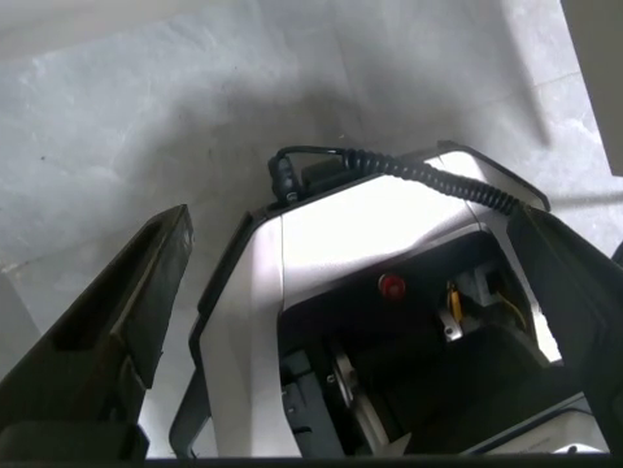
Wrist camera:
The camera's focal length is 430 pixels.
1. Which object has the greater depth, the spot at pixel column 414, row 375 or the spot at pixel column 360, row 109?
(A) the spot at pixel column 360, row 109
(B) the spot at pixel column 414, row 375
(A)
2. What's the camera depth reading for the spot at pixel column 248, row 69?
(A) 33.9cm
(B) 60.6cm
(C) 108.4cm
(B)
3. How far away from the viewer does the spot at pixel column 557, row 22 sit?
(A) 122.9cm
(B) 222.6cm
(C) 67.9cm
(C)
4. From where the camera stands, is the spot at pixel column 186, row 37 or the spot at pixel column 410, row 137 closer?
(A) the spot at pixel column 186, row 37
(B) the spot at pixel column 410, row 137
(A)
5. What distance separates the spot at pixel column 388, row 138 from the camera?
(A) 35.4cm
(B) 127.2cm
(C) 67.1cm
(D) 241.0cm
(C)
